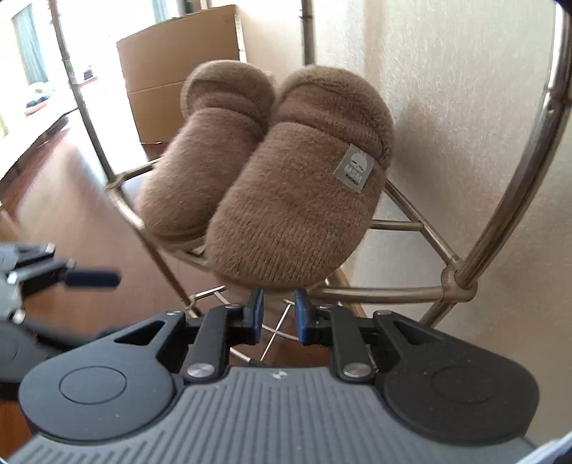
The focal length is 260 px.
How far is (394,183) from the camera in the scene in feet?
1.338

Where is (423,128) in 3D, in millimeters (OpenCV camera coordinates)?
(192, -135, 302)

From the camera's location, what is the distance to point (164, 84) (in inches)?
48.58

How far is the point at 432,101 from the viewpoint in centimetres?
26.6

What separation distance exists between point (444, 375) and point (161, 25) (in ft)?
5.027

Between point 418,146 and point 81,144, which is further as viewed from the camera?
point 81,144

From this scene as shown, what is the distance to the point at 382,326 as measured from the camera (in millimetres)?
78

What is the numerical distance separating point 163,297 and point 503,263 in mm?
861

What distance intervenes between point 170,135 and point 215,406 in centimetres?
170.3

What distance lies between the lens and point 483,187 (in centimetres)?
23.4

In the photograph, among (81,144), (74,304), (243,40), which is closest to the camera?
(74,304)

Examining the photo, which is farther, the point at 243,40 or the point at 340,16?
the point at 243,40

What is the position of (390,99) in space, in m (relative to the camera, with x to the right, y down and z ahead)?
(0.167, -0.195, 0.344)

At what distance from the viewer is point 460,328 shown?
320 mm

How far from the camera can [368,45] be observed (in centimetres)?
33.2

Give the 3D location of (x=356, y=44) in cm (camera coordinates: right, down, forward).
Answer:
(13.0, -31.2, 36.0)

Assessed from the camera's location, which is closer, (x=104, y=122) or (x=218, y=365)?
(x=218, y=365)

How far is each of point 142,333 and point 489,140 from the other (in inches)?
12.66

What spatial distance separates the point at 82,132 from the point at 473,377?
3014 mm

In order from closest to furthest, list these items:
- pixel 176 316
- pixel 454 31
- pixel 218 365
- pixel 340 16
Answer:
pixel 218 365, pixel 176 316, pixel 454 31, pixel 340 16

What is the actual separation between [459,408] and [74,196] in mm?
1751

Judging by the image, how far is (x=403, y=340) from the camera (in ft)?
0.220

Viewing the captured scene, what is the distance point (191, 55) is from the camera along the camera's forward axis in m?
1.093
